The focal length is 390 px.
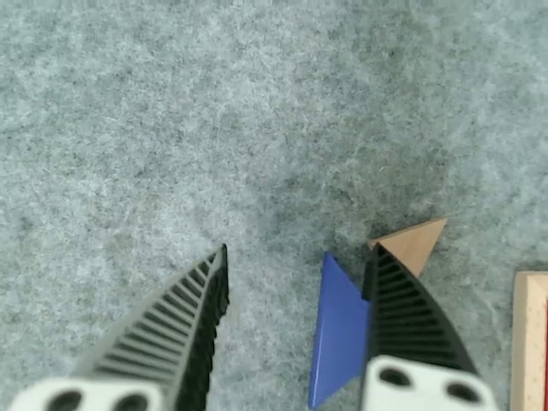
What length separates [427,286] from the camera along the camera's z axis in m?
0.167

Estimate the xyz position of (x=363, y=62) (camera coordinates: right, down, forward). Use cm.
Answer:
(4.3, -6.1, 17.0)

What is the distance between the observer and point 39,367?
174 millimetres

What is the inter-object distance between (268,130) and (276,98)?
0.015 meters

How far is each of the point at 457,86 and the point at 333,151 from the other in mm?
60

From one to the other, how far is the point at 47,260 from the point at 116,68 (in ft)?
0.297

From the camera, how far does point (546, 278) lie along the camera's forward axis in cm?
16.0

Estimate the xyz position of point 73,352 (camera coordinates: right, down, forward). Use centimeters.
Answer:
(-8.5, 6.7, 17.4)

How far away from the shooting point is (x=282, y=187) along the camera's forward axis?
17.0 cm

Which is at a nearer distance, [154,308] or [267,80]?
[154,308]

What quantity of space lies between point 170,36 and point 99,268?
0.107 metres

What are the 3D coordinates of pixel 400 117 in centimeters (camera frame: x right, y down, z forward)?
(5.7, -3.6, 16.6)

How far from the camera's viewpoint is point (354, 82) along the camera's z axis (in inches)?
6.64

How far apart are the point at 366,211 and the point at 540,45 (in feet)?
0.348

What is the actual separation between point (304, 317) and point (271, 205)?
0.167 ft

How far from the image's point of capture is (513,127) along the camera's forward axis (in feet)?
0.545

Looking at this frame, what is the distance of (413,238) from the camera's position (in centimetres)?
15.7

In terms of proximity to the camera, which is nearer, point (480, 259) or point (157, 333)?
point (157, 333)

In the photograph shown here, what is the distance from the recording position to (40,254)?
0.173 meters

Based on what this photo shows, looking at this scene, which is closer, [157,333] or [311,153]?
[157,333]

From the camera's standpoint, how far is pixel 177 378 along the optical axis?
7.8 cm
